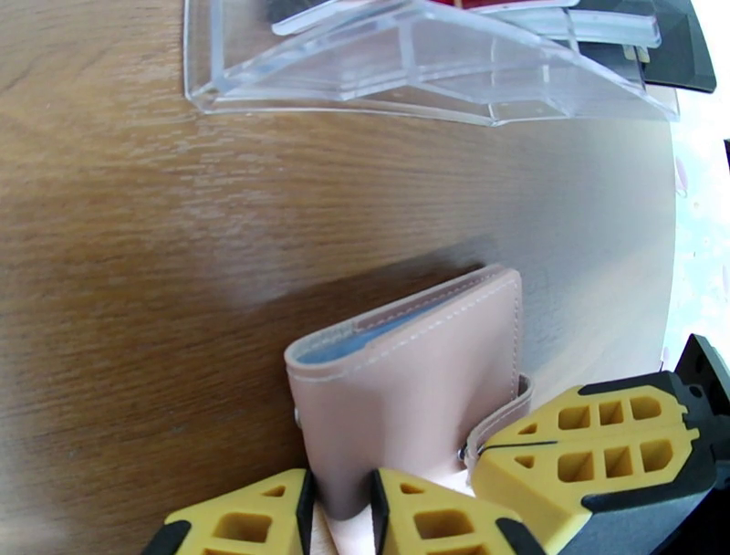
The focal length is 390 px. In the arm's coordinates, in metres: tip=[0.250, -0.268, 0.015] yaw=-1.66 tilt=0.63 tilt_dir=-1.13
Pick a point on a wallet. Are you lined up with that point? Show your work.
Wallet: pixel (404, 386)
Going straight down, the gripper lands at: (356, 476)
Error right in the image ≈ 0.007 m
Error up in the image ≈ 0.028 m
Image right, in the arm's axes = (cos(yaw), sin(yaw)) = (cos(-1.66), sin(-1.66)) = (-0.089, -0.996)
Image up, in the arm's axes = (-sin(yaw), cos(yaw)) = (0.996, -0.089)
Move = error right × image right + error up × image up = 0.007 × (-0.089, -0.996) + 0.028 × (0.996, -0.089) = (0.027, -0.009) m
Target = tip + move = (0.250, -0.268) + (0.027, -0.009) = (0.277, -0.277) m
Length of the move = √(0.027² + (-0.009)²) = 0.028 m
Lined up (within 0.02 m)? 0.028 ≥ 0.02, so no
